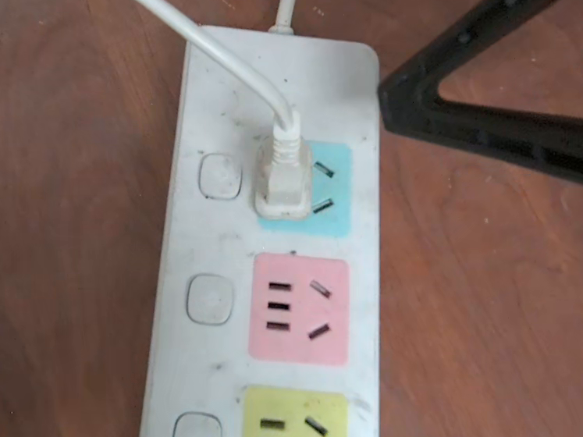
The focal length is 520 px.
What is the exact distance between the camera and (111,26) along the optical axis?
0.743 ft

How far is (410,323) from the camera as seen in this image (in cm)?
22.0

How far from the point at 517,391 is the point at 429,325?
0.041 meters

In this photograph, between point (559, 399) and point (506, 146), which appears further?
point (559, 399)

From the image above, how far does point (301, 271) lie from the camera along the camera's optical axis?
0.598 ft

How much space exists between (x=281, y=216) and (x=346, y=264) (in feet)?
0.089

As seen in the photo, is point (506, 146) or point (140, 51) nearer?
point (506, 146)

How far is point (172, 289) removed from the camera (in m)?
0.176

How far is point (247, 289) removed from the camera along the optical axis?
0.585 feet

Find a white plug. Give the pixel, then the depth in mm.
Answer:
[282,185], 176 mm

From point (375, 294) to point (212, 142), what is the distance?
0.249 ft

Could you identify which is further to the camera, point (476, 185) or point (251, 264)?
point (476, 185)

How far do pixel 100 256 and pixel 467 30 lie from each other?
15.3cm

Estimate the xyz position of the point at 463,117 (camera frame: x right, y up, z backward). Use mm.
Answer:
(45, 26, -142)

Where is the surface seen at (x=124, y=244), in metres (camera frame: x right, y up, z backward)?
(-0.069, -0.009, -0.209)

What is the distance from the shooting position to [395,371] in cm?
21.5

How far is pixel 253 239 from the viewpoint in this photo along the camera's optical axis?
18.2 cm

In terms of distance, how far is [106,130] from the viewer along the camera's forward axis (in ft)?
0.712
